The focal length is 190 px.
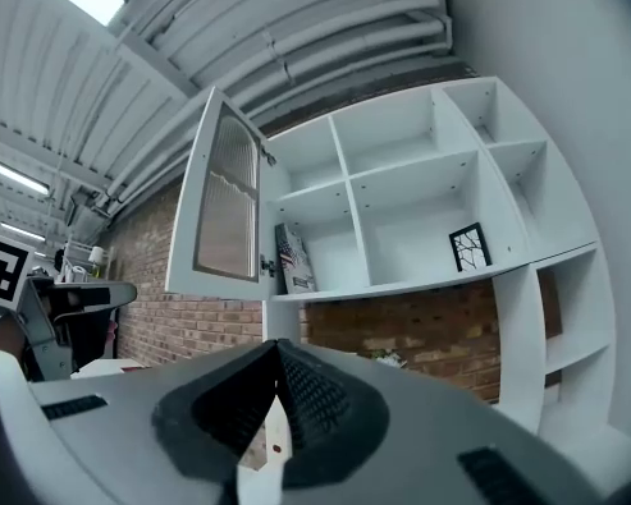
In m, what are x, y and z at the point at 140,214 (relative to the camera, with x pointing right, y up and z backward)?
(-2.026, 0.437, -1.667)

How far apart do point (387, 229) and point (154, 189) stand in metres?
2.35

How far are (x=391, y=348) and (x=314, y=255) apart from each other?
44.9 cm

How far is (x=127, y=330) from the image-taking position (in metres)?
1.23

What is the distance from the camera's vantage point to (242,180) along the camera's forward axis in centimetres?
51.3

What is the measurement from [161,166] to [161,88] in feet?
2.36

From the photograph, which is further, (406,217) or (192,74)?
(192,74)

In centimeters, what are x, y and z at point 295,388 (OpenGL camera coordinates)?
(-0.8, -7.0, -8.8)

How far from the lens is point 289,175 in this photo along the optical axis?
0.87 m

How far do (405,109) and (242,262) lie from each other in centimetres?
79.3

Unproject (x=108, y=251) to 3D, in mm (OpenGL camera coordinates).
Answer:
(-2620, -22, -1626)

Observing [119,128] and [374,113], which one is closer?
[374,113]

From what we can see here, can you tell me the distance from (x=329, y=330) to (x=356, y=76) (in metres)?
1.51

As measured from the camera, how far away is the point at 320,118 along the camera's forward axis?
2.088 feet

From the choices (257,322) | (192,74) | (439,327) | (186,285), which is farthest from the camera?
(192,74)

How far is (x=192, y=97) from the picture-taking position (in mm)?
978

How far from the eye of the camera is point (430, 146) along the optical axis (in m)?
0.72

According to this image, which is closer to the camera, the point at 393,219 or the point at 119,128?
the point at 393,219

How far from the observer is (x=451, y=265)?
0.60m

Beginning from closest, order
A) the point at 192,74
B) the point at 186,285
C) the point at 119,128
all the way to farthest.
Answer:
the point at 186,285, the point at 192,74, the point at 119,128

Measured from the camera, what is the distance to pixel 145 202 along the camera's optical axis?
5.554 feet

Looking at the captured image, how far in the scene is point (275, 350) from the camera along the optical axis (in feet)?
0.34

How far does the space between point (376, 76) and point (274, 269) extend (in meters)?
1.41
